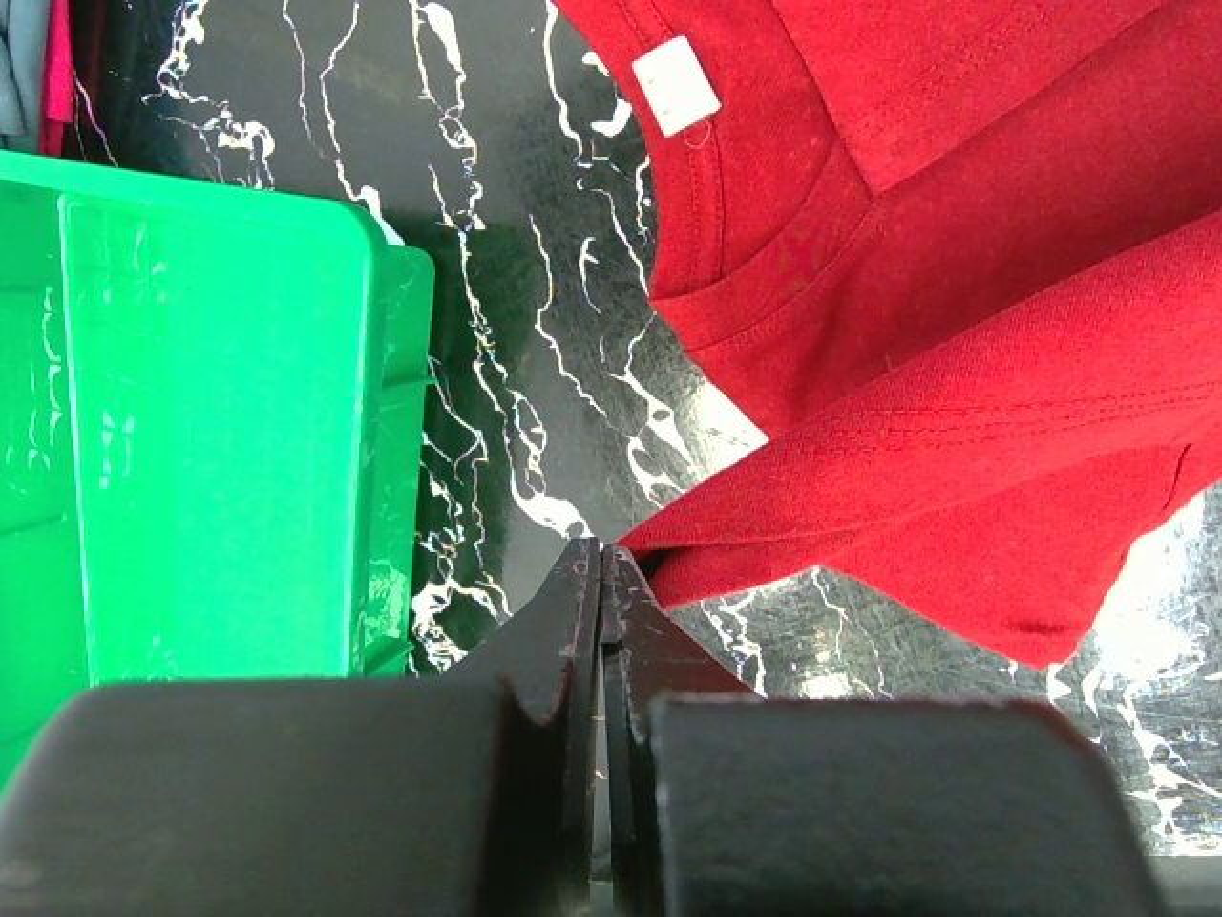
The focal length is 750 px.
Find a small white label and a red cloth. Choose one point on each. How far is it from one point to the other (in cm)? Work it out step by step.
Small white label: at (680, 96), depth ≈ 23.9 cm
Red cloth: at (940, 224), depth ≈ 22.8 cm
Gap in the image plane ≈ 9.1 cm
Depth gap = 23.9 - 22.8 = 1.1 cm
Total distance = √(gap in the image plane² + depth gap²) = √(9.1² + 1.1²) = 9.2 cm
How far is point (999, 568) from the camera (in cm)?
23.0
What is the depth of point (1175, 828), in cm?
25.1
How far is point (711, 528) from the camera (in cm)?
17.2
